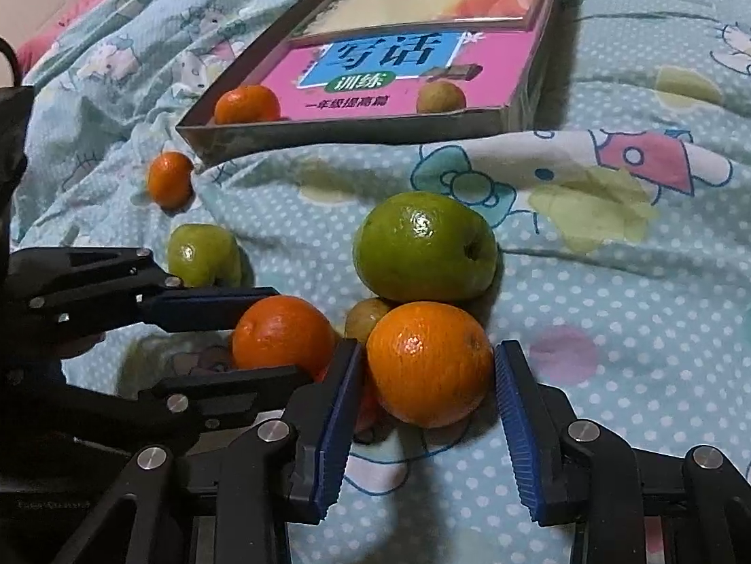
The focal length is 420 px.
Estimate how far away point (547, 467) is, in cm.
7.1
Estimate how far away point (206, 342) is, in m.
0.17
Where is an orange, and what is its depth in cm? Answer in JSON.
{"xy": [431, 358], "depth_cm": 10.8}
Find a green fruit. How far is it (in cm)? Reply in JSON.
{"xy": [420, 245], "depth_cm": 12.9}
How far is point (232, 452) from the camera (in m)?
0.07
